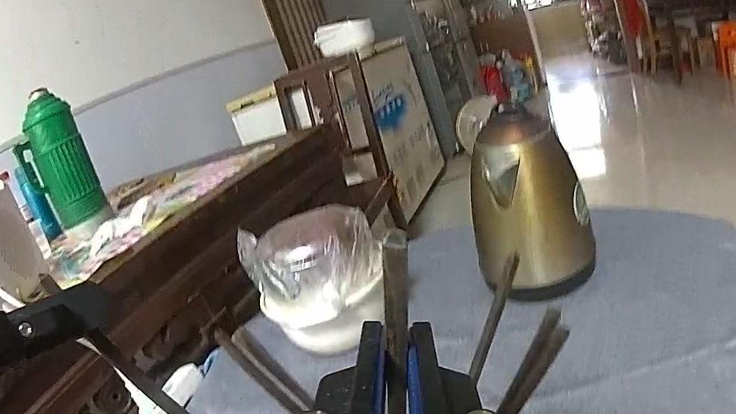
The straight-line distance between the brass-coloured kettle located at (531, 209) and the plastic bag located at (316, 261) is 9.9 in.
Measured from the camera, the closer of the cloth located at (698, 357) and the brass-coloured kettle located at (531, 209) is the cloth.
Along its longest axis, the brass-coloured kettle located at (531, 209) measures 9.1 in.
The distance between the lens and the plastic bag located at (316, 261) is 20.2 in.
